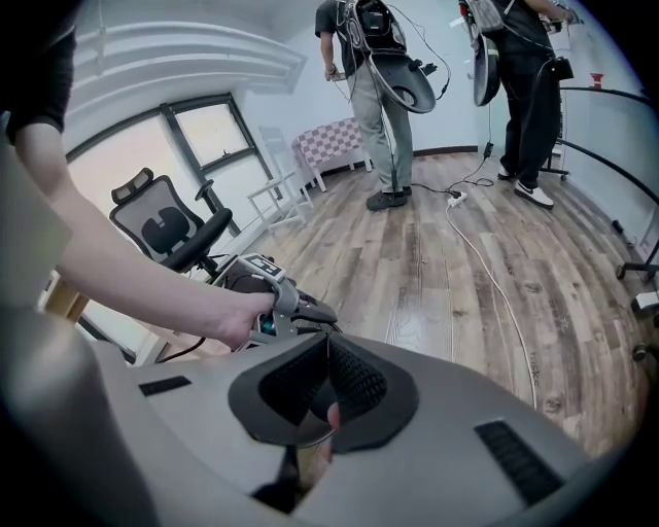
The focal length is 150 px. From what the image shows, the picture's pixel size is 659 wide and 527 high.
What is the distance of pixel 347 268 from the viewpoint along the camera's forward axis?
74.3 cm

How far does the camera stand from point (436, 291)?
0.487 m

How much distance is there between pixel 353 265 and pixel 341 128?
70.50 inches

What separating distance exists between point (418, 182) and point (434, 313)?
122.0 cm

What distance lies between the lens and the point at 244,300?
0.163m

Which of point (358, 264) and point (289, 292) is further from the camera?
point (358, 264)

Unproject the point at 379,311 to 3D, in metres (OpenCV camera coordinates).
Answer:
(0.171, 0.181, 0.523)

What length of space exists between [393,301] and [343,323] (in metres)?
0.200

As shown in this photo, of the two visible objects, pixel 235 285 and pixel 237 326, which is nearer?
pixel 237 326

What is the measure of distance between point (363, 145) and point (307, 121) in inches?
39.93

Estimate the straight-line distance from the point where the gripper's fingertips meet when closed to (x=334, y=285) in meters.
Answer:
0.590

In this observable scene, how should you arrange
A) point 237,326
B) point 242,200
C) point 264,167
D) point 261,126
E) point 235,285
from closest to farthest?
point 237,326 → point 235,285 → point 261,126 → point 242,200 → point 264,167

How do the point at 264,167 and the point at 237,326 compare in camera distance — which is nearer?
the point at 237,326

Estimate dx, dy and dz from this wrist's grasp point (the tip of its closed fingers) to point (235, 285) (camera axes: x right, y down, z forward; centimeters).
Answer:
(-12.6, -1.8, 8.8)

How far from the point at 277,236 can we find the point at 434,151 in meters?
2.400

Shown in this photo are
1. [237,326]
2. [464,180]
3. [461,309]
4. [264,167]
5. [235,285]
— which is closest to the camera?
[237,326]

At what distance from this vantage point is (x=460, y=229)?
64.3 centimetres

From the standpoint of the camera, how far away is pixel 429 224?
74.9 centimetres

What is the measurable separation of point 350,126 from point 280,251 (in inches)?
68.81

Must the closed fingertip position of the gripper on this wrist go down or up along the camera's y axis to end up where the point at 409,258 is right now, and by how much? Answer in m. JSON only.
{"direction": "up", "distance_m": 0.059}

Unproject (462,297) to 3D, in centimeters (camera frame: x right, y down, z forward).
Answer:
(44.6, 12.8, 42.7)

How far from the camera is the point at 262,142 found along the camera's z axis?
1655 millimetres

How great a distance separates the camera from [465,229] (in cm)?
62.9

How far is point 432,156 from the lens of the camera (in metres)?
1.669

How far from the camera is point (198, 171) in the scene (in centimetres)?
113.7

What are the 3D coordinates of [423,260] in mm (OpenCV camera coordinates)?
(393, 3, 604)

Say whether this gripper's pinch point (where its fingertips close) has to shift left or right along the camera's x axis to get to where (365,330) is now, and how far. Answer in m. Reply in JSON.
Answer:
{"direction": "right", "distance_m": 0.121}
